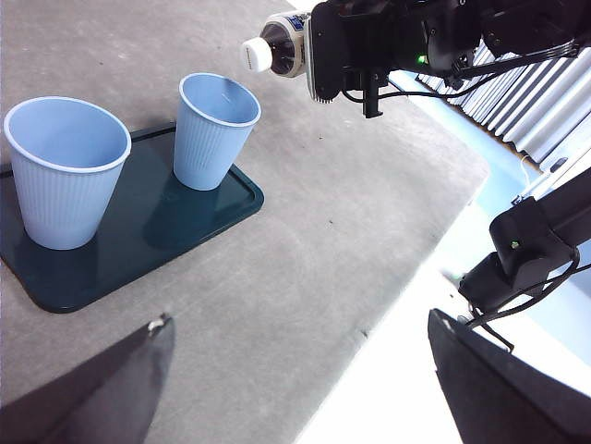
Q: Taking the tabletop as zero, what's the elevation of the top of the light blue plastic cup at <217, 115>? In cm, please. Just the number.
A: 11.0
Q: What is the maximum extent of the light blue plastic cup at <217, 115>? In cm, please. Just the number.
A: 12.3
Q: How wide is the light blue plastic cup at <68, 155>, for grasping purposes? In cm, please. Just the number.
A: 7.9
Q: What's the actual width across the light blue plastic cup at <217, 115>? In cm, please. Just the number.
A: 7.2
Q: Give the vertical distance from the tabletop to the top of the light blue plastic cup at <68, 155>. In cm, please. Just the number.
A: 11.1
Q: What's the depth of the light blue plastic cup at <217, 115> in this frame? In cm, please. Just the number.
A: 47.3
